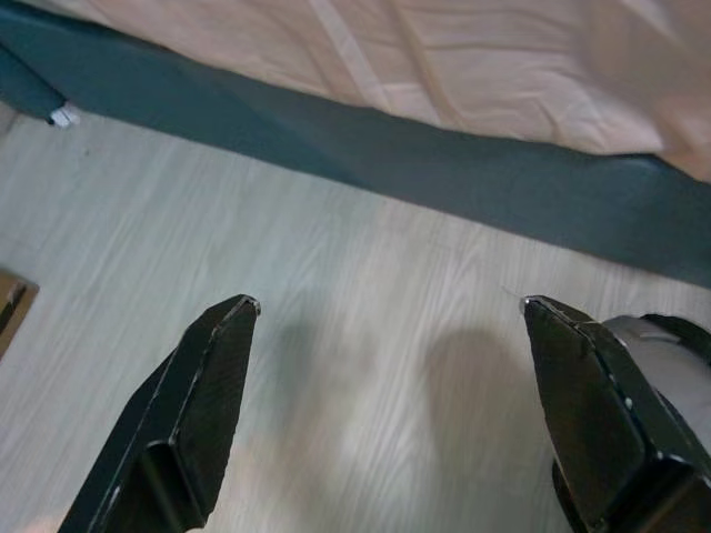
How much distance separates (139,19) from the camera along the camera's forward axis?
0.409 meters

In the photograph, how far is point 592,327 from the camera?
0.286 feet

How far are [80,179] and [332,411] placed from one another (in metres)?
0.560

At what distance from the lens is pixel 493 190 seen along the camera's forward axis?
18.44 inches

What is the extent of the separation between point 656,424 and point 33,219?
0.860 m

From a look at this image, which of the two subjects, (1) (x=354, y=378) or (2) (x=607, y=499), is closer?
(2) (x=607, y=499)

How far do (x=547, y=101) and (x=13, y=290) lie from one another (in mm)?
656

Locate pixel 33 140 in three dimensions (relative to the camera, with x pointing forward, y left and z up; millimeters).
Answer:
(770, 565, 211)

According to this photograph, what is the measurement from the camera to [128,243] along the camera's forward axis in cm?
66.1

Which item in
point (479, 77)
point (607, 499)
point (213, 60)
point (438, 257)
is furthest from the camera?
point (438, 257)

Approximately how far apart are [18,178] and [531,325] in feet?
2.951

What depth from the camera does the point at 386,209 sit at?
60.4 cm

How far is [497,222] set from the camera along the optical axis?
533mm

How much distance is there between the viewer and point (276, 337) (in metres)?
0.566

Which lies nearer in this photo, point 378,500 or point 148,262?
point 378,500

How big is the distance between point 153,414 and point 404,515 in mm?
474

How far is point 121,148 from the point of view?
0.734 meters

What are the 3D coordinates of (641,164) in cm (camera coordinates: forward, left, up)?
(34.3, -21.3, 7.5)

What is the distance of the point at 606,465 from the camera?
7.3 cm

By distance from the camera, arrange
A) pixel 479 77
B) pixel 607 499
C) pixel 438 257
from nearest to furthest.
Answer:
pixel 607 499 < pixel 479 77 < pixel 438 257

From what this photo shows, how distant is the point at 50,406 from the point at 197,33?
512 mm

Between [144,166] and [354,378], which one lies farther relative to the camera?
[144,166]

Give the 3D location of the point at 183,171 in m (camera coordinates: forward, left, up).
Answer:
(0.692, 0.274, 0.141)
